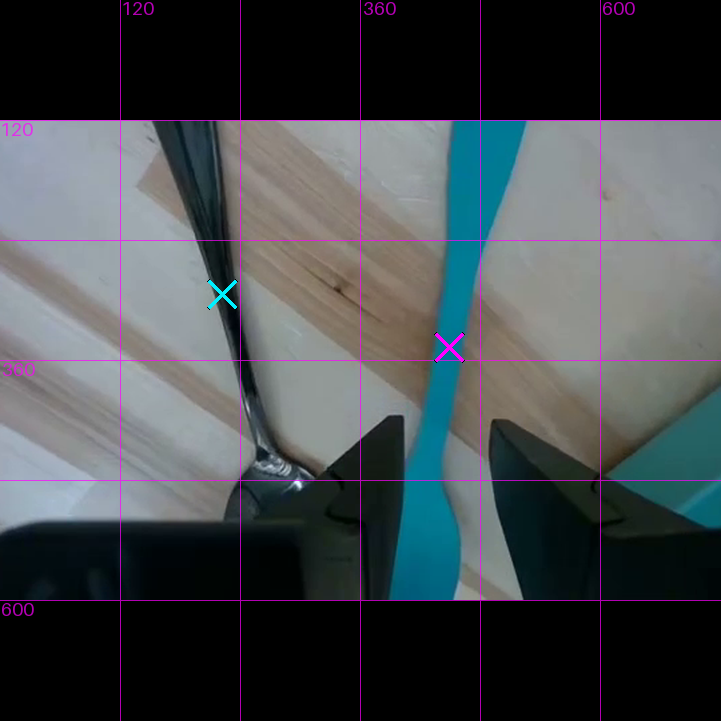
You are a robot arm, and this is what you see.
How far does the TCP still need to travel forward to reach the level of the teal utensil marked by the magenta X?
3.2 cm
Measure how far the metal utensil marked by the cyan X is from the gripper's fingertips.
7.7 cm
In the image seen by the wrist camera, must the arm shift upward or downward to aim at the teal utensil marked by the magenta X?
Up
